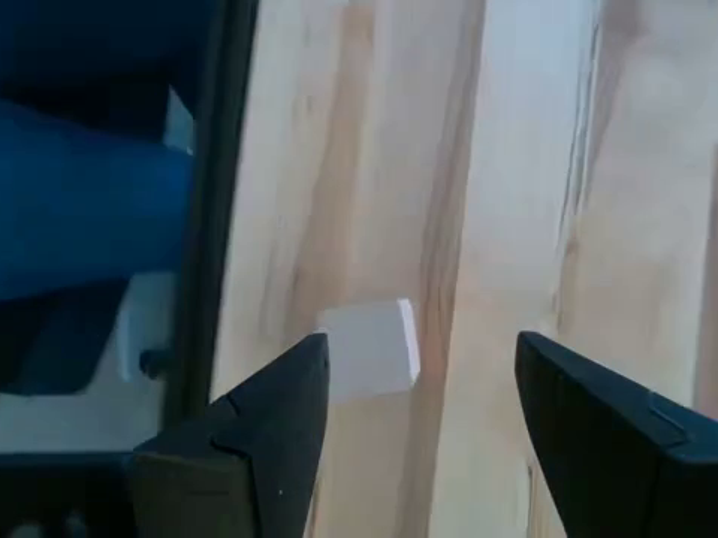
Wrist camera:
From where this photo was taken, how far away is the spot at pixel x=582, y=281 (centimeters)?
17.6 centimeters

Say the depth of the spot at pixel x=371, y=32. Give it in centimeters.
19.7 centimeters

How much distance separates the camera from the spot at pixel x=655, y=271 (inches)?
6.7 inches

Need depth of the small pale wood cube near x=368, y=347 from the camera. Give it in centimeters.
16.4 centimeters

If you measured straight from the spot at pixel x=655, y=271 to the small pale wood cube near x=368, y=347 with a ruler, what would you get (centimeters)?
10.8 centimeters

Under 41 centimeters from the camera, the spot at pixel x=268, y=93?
Yep

